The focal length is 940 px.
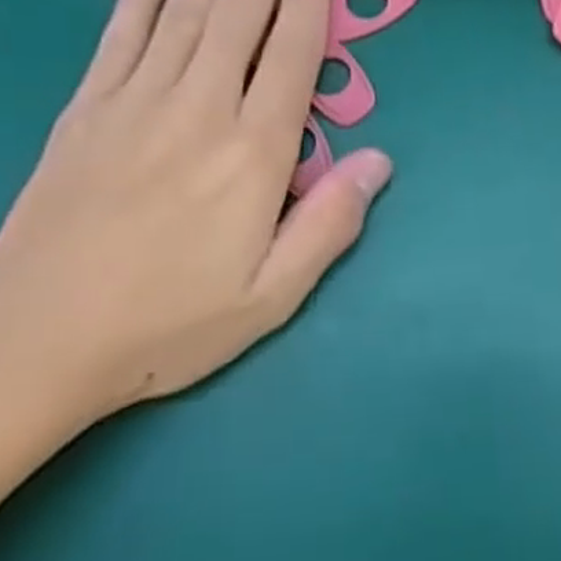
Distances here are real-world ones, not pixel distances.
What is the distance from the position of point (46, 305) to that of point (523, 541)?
0.165m

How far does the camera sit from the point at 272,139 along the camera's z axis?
0.887ft

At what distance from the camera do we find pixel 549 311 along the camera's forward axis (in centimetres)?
28.6

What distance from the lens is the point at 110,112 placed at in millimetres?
280

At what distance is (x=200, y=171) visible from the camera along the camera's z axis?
0.263 metres

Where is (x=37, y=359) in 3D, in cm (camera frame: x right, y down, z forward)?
(-5.8, 1.8, 24.7)

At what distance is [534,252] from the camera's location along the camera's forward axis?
286 mm

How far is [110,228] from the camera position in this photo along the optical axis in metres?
0.258

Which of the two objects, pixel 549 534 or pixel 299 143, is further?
pixel 549 534

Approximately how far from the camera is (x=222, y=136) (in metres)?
0.267

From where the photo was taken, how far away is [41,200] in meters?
0.269

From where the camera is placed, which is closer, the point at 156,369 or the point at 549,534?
the point at 156,369

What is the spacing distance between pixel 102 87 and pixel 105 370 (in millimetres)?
86

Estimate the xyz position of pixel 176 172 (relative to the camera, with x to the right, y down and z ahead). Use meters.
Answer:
(-0.028, -0.030, 0.263)

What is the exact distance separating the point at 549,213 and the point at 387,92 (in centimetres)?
6.4

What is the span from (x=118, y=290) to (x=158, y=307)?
0.011 m

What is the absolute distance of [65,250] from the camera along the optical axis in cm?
25.8

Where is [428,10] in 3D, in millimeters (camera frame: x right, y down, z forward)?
(46, -86, 289)

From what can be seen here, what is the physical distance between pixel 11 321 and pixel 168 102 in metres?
0.072

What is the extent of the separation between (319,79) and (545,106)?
0.072 metres
